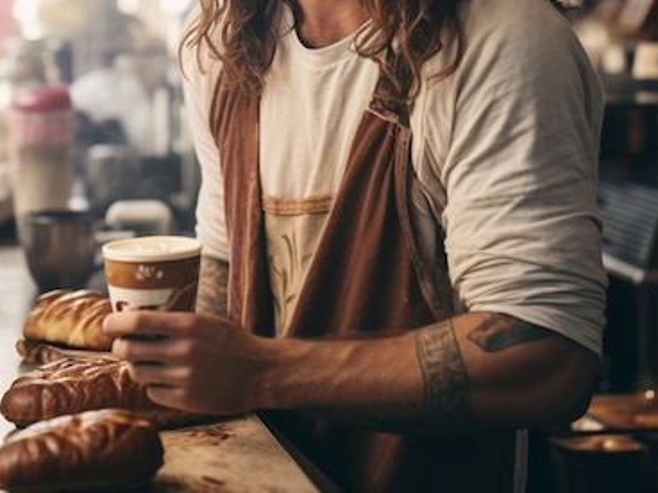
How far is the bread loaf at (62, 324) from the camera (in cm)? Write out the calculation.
Edges: (22, 334), (113, 334)
Actual size ≈ 13.0 cm
Apparent size = 113 - 22 = 91 px
Focal length ≈ 1430 px
Depth = focal length × actual size / apparent size = 1430 × 13.0 / 91 = 204.3 cm
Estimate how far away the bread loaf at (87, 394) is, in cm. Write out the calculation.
Edges: (0, 405), (143, 389)
Actual size ≈ 17.0 cm
Apparent size = √((143 - 0)² + (405 - 389)²) = 144 px
Depth = focal length × actual size / apparent size = 1430 × 17.0 / 144 = 168.8 cm
